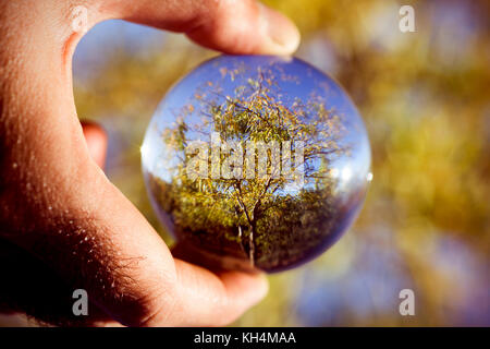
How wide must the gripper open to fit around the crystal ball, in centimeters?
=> Approx. 5.9 cm
